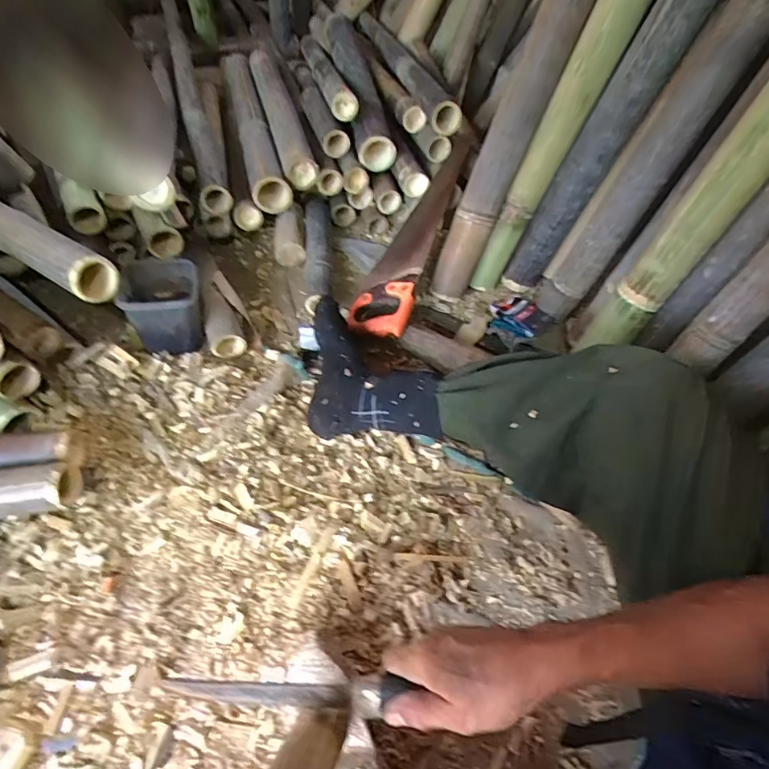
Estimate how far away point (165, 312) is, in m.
0.732
